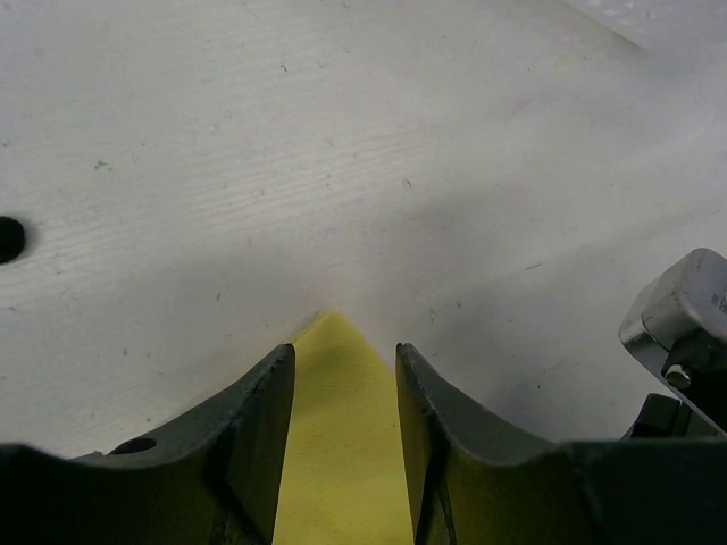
- Am I, at my fingertips, closer than 20 centimetres to the yellow towel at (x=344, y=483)?
- yes
